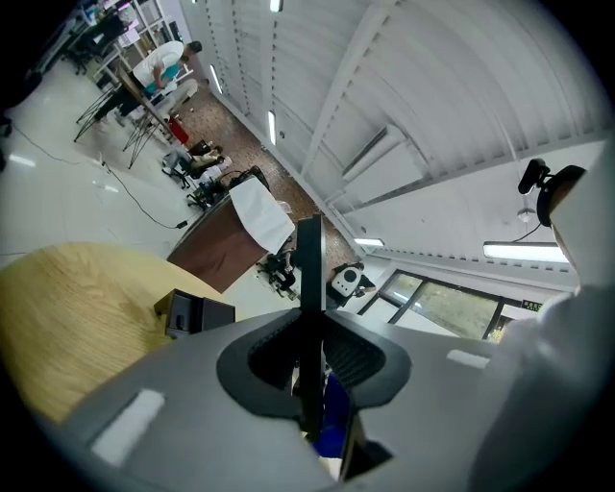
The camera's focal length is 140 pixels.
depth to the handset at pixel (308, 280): 0.11m.
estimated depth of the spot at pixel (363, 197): 2.63m.
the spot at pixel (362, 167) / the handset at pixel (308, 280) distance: 2.54m.
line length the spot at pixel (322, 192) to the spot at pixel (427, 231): 3.14m.
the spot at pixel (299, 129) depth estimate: 2.94m.
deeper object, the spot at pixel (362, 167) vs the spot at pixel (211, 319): The spot at pixel (362, 167).
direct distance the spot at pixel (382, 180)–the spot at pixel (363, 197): 0.70m.
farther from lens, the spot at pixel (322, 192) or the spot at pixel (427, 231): The spot at pixel (322, 192).
